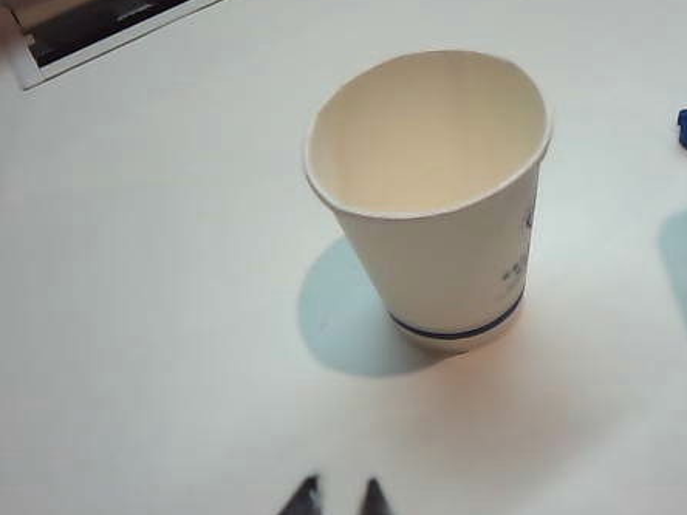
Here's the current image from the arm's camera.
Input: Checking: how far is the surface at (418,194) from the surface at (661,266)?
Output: Just about 94 mm.
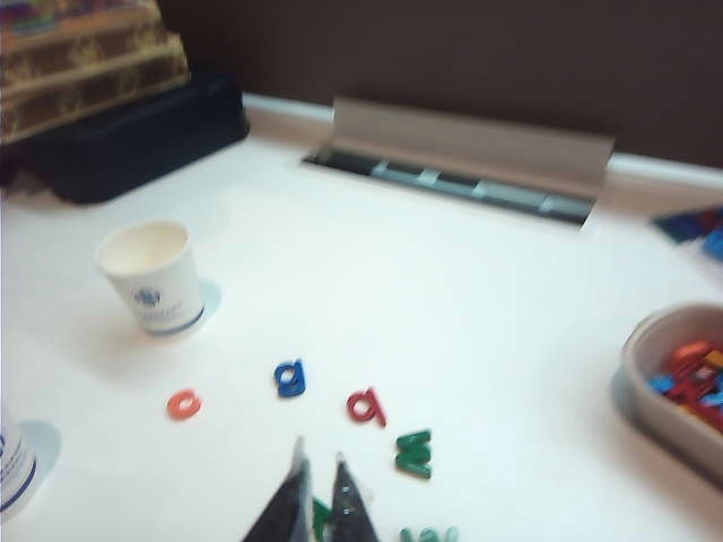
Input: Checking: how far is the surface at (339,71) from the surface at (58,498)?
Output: Just about 601 mm.
